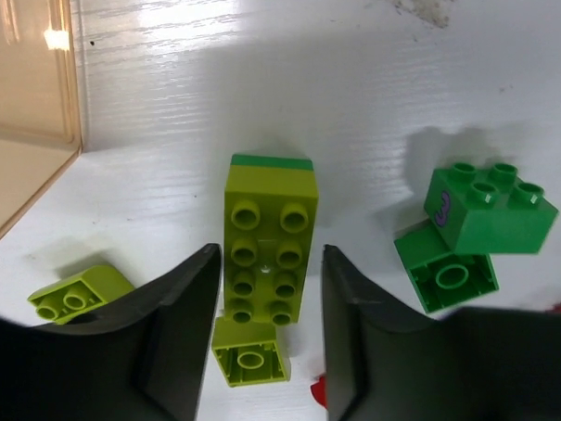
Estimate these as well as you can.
estimated depth of the spot at x=463, y=6 (centimeters): 12
the amber tub located at x=23, y=89 z-depth (centimeters): 13
measured depth of the spot at x=303, y=312 (centimeters): 19
nearer the camera, the spot at x=46, y=234 or the table located at x=399, y=98: table located at x=399, y=98
